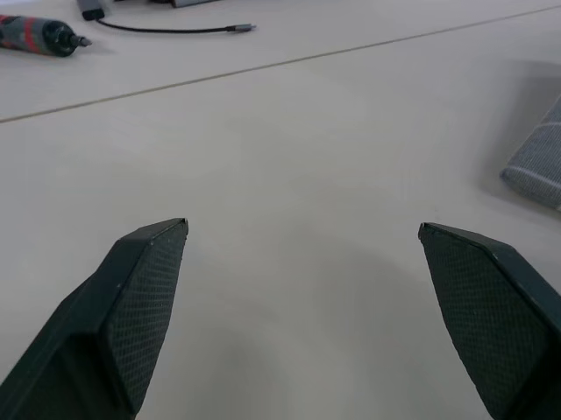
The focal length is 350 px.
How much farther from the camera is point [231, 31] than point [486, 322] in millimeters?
274

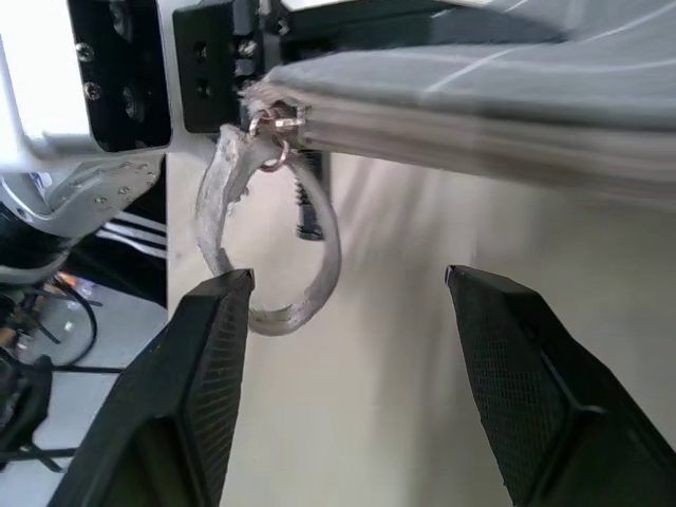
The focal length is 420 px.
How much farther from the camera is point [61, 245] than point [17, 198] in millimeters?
36

